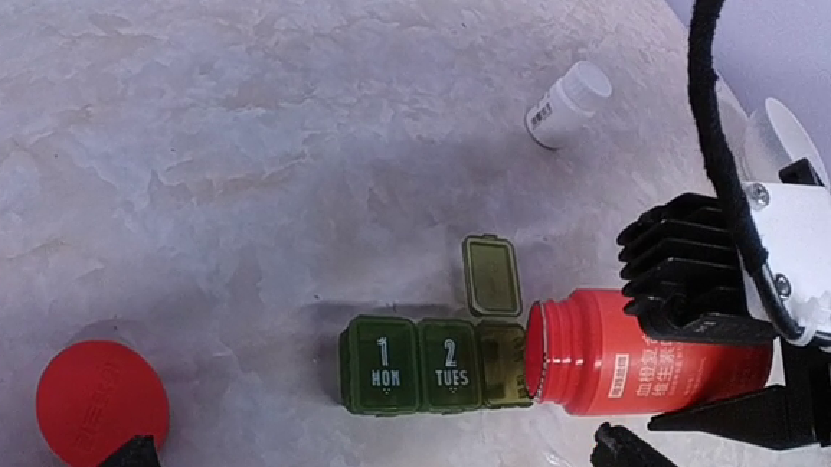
Q1. Which of the two, the white bottle @ 576,97 or the glossy red bottle @ 592,363, is farther from the gripper's fingertips right now?
A1. white bottle

Q2. Relative to the camera, is the white bottle @ 576,97 closer or farther than the round red cap @ 102,397?
A2. farther

Q3. The round red cap @ 102,397 is the destination. Which way should the white bottle @ 576,97 be pushed: left or right?
A3. left

Q4. In the wrist camera image, which vertical direction is the round red cap @ 102,397 from the white bottle @ 576,97? Reply with down or up.
A4. down

